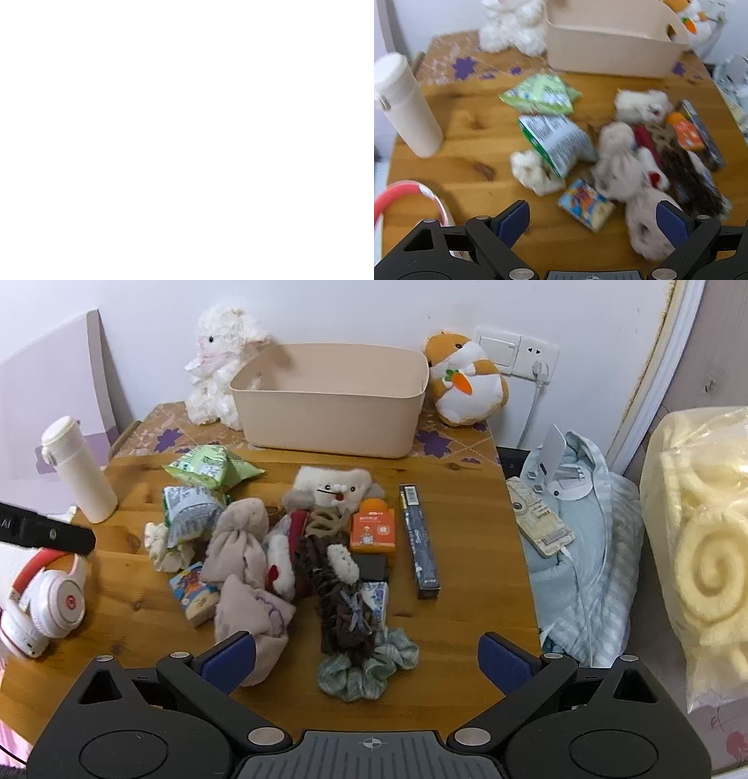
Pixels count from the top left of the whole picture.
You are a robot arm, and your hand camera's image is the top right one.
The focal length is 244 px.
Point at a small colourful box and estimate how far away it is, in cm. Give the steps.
Position in the image: (585, 205)
Opposite edges: (566, 190), (606, 220)
Apparent size = √((606 − 566)² + (220 − 190)²) = 50 px
Physical size ≈ 7.4 cm
Depth = focal length × physical size ÷ apparent size = 244 × 7.4 ÷ 50 = 36.1 cm
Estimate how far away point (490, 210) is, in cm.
34.2
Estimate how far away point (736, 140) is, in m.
0.518
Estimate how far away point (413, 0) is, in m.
0.396
